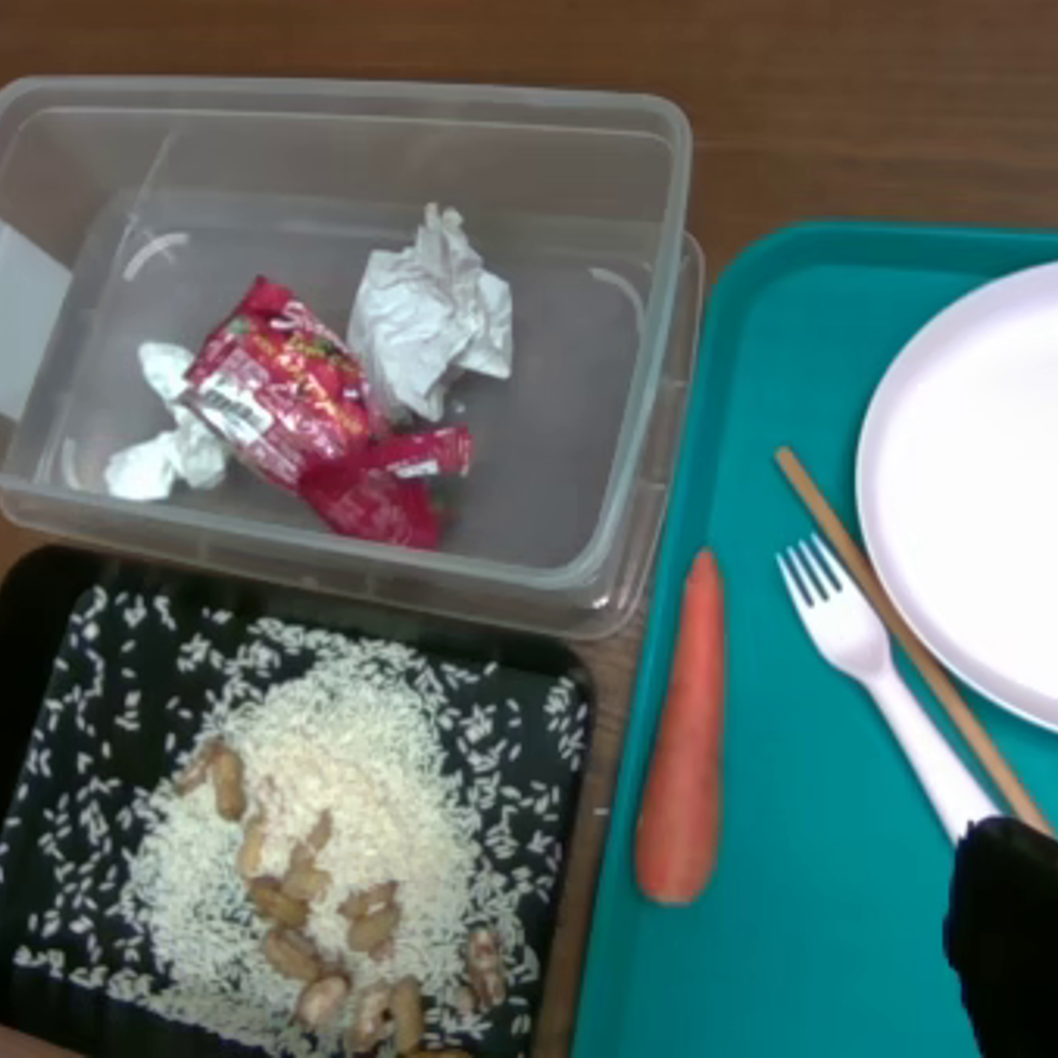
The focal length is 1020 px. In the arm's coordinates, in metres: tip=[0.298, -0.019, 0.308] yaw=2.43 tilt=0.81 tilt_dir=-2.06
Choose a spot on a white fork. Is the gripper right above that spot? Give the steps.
White fork: pixel (837, 619)
Going straight down, the gripper lands at: (649, 851)
Gap right in the image ≈ 0.074 m
Gap up in the image ≈ 0.083 m
Image right, in the arm's axes = (cos(yaw), sin(yaw)) = (cos(2.43), sin(2.43)) = (-0.757, 0.653)
Image up, in the arm's axes = (-sin(yaw), cos(yaw)) = (-0.653, -0.757)
Move = gap right × image right + gap up × image up = 0.074 × (-0.757, 0.653) + 0.083 × (-0.653, -0.757) = (-0.110, -0.015) m
Target = tip + move = (0.298, -0.019) + (-0.110, -0.015) = (0.188, -0.034) m
Distance to move = √((-0.110)² + (-0.015)²) = 0.111 m
Lined up (within 0.02 m)? 0.111 ≥ 0.02, so no
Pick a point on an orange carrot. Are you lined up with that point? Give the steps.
Orange carrot: pixel (688, 759)
Going straight down, the gripper lands at: (649, 851)
Gap right in the image ≈ 0.015 m
Gap up in the image ≈ 0.031 m
Image right, in the arm's axes = (cos(yaw), sin(yaw)) = (cos(2.43), sin(2.43)) = (-0.757, 0.653)
Image up, in the arm's axes = (-sin(yaw), cos(yaw)) = (-0.653, -0.757)
Move = gap right × image right + gap up × image up = 0.015 × (-0.757, 0.653) + 0.031 × (-0.653, -0.757) = (-0.032, -0.014) m
Target = tip + move = (0.298, -0.019) + (-0.032, -0.014) = (0.266, -0.033) m
Distance to move = √((-0.032)² + (-0.014)²) = 0.035 m
Lined up (within 0.02 m)? 0.035 ≥ 0.02, so no
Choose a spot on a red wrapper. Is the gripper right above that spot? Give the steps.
Red wrapper: pixel (276, 391)
Going straight down, the gripper lands at: (649, 851)
Gap right in the image ≈ -0.143 m
Gap up in the image ≈ 0.180 m
Image right, in the arm's axes = (cos(yaw), sin(yaw)) = (cos(2.43), sin(2.43)) = (-0.757, 0.653)
Image up, in the arm's axes = (-sin(yaw), cos(yaw)) = (-0.653, -0.757)
Move = gap right × image right + gap up × image up = -0.143 × (-0.757, 0.653) + 0.180 × (-0.653, -0.757) = (-0.009, -0.230) m
Target = tip + move = (0.298, -0.019) + (-0.009, -0.230) = (0.289, -0.249) m
Distance to move = √((-0.009)² + (-0.230)²) = 0.230 m
Lined up (within 0.02 m)? 0.230 ≥ 0.02, so no
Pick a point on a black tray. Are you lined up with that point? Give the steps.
Black tray: pixel (42, 1006)
Going straight down, the gripper lands at: (649, 851)
Gap right in the image ≈ -0.256 m
Gap up in the image ≈ -0.064 m
Image right, in the arm's axes = (cos(yaw), sin(yaw)) = (cos(2.43), sin(2.43)) = (-0.757, 0.653)
Image up, in the arm's axes = (-sin(yaw), cos(yaw)) = (-0.653, -0.757)
Move = gap right × image right + gap up × image up = -0.256 × (-0.757, 0.653) + (-0.064) × (-0.653, -0.757) = (0.236, -0.119) m
Target = tip + move = (0.298, -0.019) + (0.236, -0.119) = (0.534, -0.138) m
Distance to move = √(0.236² + (-0.119)²) = 0.264 m
Lined up (within 0.02 m)? 0.264 ≥ 0.02, so no
